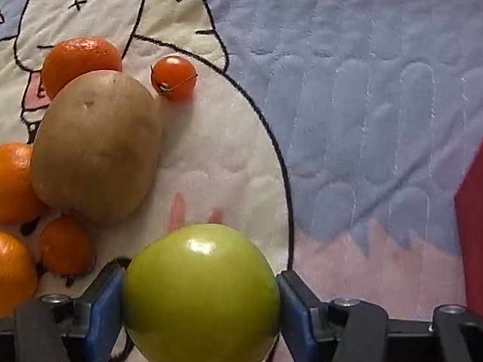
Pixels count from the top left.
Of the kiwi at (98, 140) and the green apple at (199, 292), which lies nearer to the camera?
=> The green apple
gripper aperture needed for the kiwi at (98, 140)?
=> 5.1 cm
